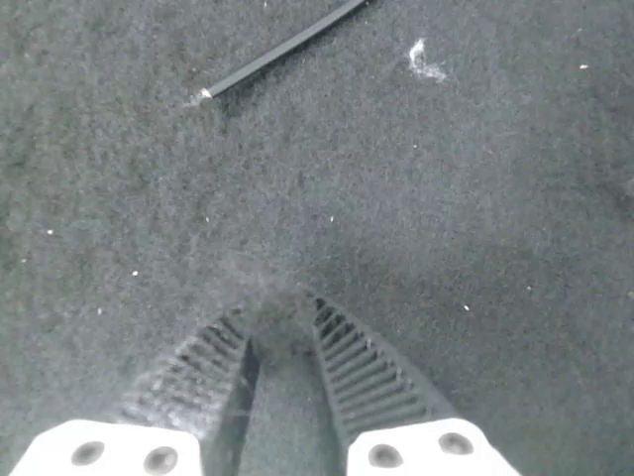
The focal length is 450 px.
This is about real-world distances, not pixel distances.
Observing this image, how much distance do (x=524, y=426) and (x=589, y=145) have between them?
0.086m

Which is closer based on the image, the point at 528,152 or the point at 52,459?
the point at 52,459

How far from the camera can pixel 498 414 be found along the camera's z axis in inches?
5.25

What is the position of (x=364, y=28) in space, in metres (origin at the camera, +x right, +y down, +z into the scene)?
(0.016, -0.062, 0.137)

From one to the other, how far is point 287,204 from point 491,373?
0.258ft

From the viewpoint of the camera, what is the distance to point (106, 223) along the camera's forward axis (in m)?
0.137

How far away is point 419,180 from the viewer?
0.136m

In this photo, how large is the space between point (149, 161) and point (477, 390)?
0.120 m

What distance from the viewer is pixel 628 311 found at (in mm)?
133

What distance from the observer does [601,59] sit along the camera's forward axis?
0.440ft

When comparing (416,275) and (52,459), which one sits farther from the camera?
(416,275)

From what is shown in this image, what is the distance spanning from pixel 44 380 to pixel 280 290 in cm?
7.5

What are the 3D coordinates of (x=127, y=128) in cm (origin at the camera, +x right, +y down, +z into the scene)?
(-5.6, -3.2, 13.8)

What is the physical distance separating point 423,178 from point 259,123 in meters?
0.053

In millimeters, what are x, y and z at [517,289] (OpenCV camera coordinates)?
(62, 17, 135)

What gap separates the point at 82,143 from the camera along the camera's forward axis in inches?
5.45

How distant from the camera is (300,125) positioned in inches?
5.40

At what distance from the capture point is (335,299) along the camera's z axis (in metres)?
0.136

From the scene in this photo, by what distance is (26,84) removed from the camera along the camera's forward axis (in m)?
0.141
